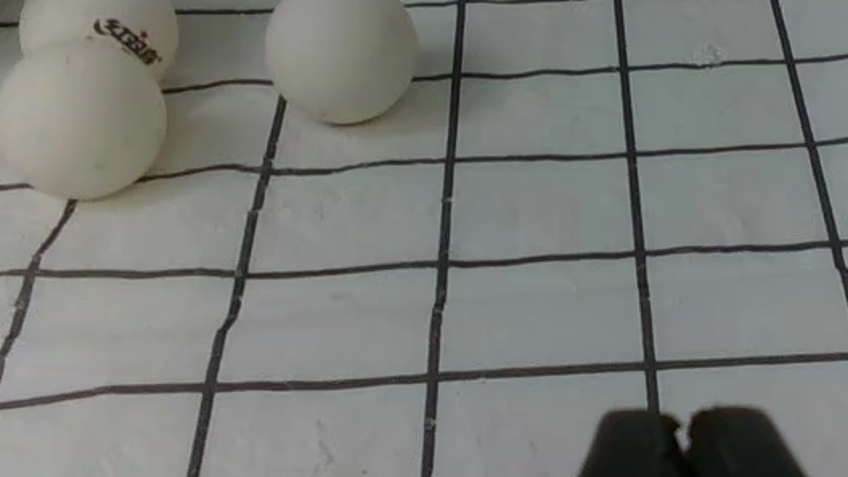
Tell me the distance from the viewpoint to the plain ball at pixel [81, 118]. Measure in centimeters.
35.2 cm.
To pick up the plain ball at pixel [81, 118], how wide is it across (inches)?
1.5 in.
